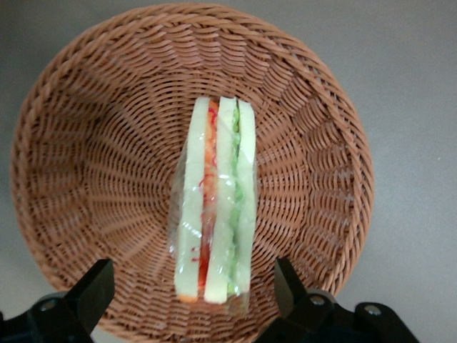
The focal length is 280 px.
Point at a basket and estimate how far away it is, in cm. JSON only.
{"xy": [71, 143], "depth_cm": 24.5}
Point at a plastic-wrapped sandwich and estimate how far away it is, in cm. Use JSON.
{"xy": [214, 206], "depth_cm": 17.7}
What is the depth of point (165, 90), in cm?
23.5
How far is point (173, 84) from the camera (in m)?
0.235
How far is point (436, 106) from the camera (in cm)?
24.5
